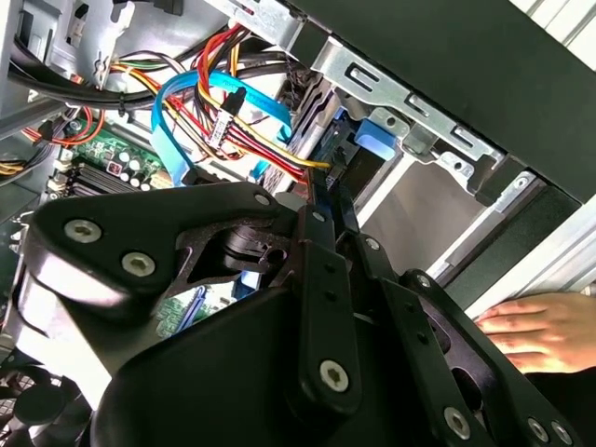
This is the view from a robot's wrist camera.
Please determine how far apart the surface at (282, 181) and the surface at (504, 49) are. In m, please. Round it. About 0.10 metres.
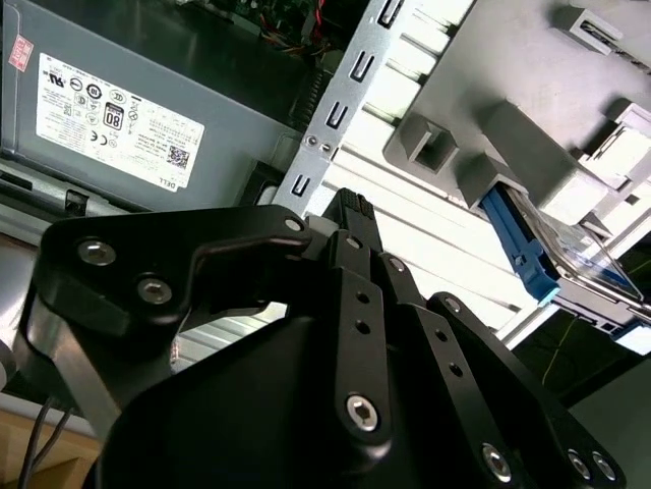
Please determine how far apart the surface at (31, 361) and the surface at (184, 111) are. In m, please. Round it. About 0.14 metres.
